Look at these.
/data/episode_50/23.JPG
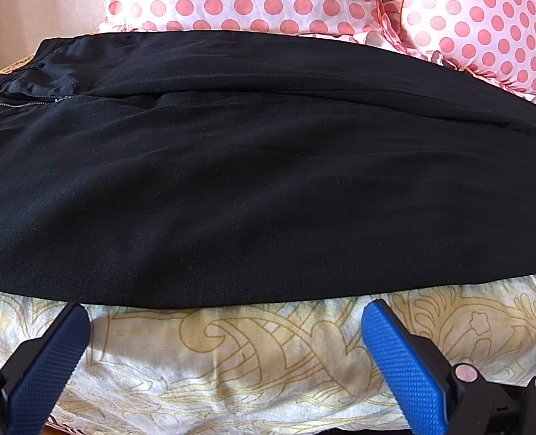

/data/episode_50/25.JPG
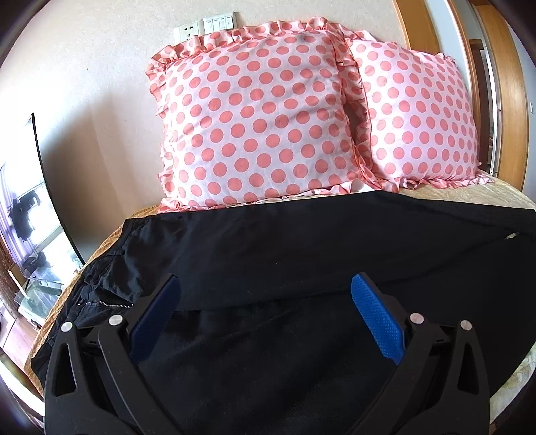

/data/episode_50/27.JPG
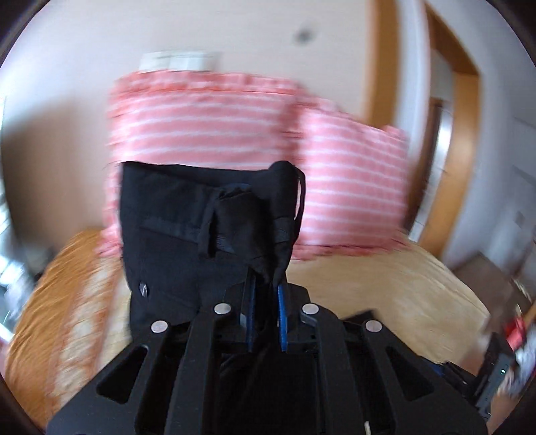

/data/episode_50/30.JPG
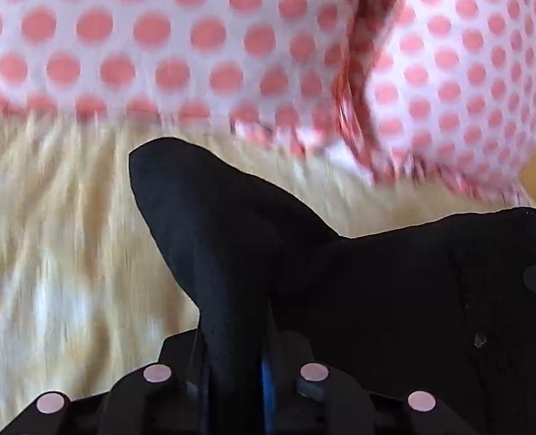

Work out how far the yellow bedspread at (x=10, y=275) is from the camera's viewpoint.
15.5 centimetres
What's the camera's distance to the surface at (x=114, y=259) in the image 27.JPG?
38.0 centimetres
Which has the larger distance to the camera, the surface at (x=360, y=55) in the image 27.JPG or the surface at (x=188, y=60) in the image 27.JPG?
The surface at (x=360, y=55) in the image 27.JPG
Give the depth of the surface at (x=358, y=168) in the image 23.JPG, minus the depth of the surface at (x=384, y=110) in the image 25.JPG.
-17.8 centimetres
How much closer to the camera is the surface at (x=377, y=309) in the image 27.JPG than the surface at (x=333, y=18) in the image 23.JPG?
7.0 centimetres
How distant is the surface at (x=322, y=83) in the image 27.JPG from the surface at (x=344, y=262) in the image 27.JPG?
53.3 centimetres
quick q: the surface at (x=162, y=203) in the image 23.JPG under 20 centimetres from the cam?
Yep
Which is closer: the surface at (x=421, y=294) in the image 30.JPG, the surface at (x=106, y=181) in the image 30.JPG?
The surface at (x=421, y=294) in the image 30.JPG
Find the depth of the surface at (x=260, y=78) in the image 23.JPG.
25.3 centimetres
